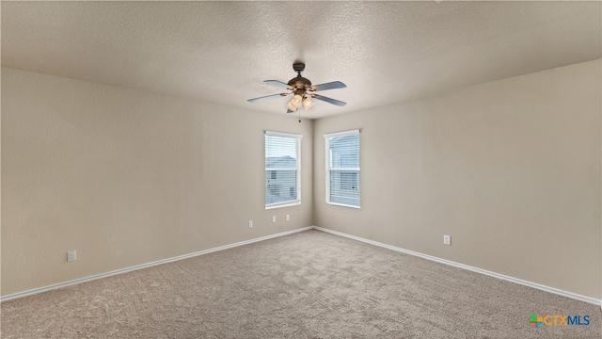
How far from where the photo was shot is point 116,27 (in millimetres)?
2008

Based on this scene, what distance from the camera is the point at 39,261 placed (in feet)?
9.60

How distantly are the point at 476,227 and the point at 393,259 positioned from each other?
3.85 feet

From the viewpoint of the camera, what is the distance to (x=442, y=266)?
3564 mm

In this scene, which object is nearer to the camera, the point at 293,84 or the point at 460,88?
the point at 293,84

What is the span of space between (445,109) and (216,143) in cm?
353

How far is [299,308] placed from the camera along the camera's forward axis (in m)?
2.54

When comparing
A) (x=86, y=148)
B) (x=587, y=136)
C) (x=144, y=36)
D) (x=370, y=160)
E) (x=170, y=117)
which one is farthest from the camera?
(x=370, y=160)

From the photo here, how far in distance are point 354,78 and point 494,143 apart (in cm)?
195

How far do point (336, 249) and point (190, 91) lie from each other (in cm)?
329

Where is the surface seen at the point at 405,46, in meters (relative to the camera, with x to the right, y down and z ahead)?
(0.94, -1.10, 2.34)

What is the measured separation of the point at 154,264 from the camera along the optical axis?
12.1 ft

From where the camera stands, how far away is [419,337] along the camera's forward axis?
2105 millimetres

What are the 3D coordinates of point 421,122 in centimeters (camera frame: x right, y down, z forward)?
(184, -71, 398)

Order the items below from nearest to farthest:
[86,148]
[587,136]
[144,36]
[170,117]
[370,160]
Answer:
[144,36]
[587,136]
[86,148]
[170,117]
[370,160]

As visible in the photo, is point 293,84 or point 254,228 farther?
point 254,228

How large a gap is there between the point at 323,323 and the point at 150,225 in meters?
2.75

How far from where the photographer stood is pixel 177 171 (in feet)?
12.9

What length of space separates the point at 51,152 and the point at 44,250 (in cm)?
111

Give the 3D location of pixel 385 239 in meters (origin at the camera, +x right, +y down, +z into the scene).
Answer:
(1.44, 1.19, 4.45)

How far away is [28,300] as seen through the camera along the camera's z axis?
8.93 feet

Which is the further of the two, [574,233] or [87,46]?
[574,233]

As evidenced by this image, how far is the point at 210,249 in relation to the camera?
167 inches
